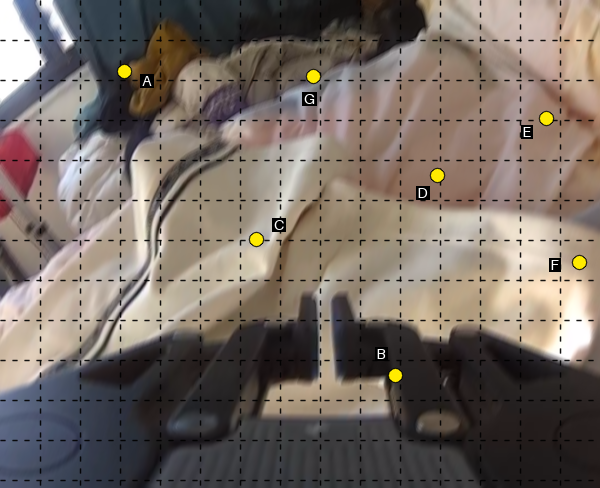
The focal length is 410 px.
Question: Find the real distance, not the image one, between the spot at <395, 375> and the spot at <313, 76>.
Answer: 996 millimetres.

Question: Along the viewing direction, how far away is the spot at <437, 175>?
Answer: 315 millimetres.

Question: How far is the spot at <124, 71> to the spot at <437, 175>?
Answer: 1180 millimetres.

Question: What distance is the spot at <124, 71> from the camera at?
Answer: 1156 millimetres.

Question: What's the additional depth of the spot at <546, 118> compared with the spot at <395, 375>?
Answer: 238 millimetres.

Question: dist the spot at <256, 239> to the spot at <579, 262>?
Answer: 211 millimetres.

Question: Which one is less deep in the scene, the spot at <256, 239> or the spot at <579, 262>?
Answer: The spot at <579, 262>.

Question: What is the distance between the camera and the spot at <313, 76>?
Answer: 969 millimetres.

